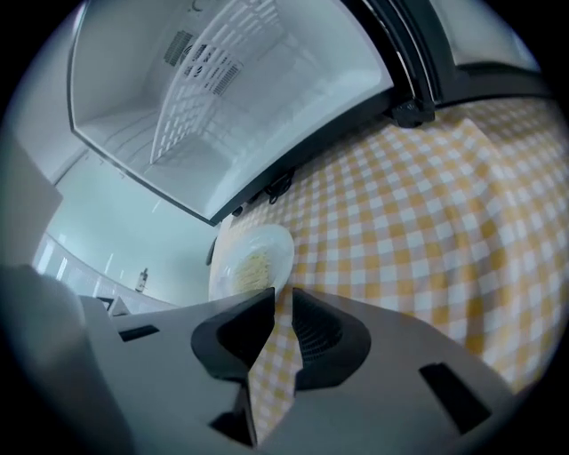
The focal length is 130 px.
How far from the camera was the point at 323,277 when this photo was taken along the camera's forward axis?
4.12 inches

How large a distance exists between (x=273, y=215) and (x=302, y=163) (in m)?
0.102

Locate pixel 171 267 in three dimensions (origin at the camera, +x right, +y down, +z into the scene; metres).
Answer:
(-1.055, 0.407, 0.986)

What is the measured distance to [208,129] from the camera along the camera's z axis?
28.9 cm

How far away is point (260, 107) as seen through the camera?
254 millimetres

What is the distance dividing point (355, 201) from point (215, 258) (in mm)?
335

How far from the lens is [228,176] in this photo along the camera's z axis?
32.9cm

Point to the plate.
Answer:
[253,261]

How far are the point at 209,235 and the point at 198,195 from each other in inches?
51.48

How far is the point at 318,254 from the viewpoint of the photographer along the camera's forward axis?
118mm

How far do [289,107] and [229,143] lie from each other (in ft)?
0.612

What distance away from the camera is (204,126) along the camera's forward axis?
28.2 cm

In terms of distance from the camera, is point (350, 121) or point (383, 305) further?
point (350, 121)

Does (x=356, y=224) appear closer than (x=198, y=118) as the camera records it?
Yes

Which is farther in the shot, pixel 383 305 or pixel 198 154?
pixel 198 154

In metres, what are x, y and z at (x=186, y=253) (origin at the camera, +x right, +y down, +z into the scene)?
(-0.986, 0.296, 1.141)

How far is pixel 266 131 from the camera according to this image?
0.287 meters

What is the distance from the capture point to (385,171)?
0.337ft
